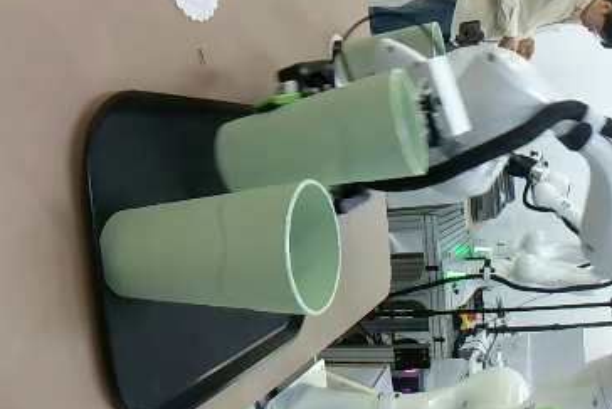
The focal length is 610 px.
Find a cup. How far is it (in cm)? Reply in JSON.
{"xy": [261, 249], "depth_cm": 35.3}
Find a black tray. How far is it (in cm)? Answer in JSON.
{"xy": [175, 354], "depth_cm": 50.5}
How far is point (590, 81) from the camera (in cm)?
317.9
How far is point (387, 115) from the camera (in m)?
0.452
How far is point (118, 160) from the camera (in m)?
0.435
